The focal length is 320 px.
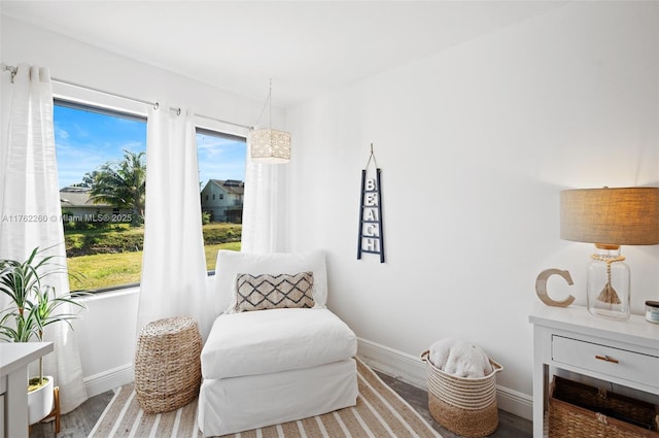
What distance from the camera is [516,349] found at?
1979 millimetres

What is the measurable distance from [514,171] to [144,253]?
2.63m

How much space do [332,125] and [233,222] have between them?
4.57 feet

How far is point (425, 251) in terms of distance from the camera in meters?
2.40

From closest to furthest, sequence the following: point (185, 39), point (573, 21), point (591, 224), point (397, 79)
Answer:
point (591, 224) < point (573, 21) < point (185, 39) < point (397, 79)

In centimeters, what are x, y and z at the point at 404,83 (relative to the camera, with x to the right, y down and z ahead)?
(59, -107, 251)

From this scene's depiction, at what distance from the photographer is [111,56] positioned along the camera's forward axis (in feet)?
7.47

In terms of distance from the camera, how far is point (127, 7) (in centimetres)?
183

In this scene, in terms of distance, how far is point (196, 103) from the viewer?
276 cm

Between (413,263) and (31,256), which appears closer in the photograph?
(31,256)

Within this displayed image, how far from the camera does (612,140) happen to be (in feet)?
5.51

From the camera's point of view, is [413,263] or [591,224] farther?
[413,263]

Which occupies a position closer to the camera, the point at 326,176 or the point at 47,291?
the point at 47,291

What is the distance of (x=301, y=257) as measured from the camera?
279 centimetres

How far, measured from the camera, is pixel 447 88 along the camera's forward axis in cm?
227

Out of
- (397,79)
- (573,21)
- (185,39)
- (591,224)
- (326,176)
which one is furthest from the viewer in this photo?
(326,176)

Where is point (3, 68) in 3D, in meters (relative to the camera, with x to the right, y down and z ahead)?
(-1.92, -0.88, 1.86)

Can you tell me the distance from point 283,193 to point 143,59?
1.68 meters

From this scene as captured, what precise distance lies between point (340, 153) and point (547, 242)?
178 centimetres

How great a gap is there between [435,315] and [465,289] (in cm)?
33

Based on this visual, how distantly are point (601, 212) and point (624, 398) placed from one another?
98cm

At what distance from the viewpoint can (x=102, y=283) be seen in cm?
241

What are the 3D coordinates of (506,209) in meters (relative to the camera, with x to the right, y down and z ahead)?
(1.13, -0.06, 2.02)
